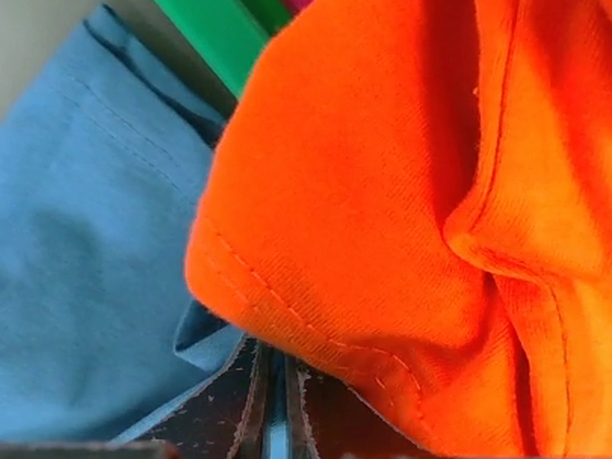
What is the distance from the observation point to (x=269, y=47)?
0.265 feet

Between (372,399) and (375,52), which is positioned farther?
(372,399)

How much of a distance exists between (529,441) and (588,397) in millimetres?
14

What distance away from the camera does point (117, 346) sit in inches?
7.19

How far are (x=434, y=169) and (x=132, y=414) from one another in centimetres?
13.8

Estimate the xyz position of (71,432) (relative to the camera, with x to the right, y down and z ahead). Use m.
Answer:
(-0.073, 0.064, 0.181)

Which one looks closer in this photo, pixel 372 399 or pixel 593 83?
pixel 593 83

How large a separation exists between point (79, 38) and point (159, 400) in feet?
0.359

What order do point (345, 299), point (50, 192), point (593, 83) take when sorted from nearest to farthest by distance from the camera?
point (593, 83) < point (345, 299) < point (50, 192)

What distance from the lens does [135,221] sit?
175mm

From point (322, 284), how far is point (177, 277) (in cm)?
9.9

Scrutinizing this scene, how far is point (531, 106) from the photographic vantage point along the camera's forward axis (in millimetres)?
71

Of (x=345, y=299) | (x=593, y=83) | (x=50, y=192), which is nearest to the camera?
(x=593, y=83)

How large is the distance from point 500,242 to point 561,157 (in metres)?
0.014

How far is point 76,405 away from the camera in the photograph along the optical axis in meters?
0.180

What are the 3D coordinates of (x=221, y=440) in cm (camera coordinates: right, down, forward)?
(-1.1, 2.7, 7.6)

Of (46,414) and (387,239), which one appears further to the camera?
(46,414)

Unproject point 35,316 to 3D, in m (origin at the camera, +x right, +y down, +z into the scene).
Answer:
(-0.084, 0.027, 0.181)

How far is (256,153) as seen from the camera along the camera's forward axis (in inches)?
3.32

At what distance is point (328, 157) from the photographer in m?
0.084

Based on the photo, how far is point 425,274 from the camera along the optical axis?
91 millimetres

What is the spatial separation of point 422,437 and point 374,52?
66mm

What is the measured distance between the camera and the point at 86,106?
6.63 inches
